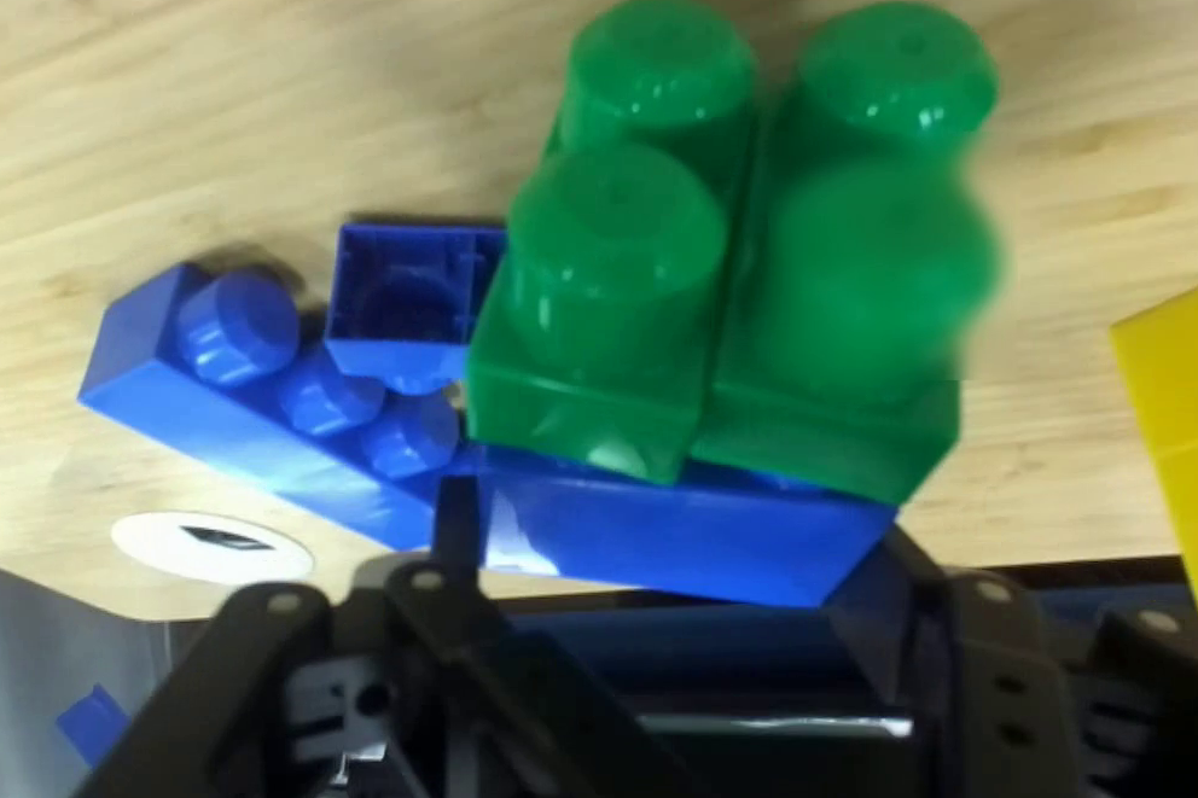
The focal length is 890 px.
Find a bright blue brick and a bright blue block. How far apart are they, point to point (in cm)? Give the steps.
Bright blue brick: pixel (205, 378), depth ≈ 22.3 cm
Bright blue block: pixel (416, 269), depth ≈ 21.7 cm
Gap across the image ≈ 6.0 cm
Depth gap = 22.3 - 21.7 = 0.6 cm
Total distance = sqrt(gap across the image^2 + depth gap^2) = sqrt(6.0^2 + 0.6^2) = 6.0 cm
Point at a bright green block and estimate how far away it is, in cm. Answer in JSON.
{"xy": [850, 312], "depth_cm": 10.2}
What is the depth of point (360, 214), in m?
0.21
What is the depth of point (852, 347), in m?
0.10
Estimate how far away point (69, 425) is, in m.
0.32
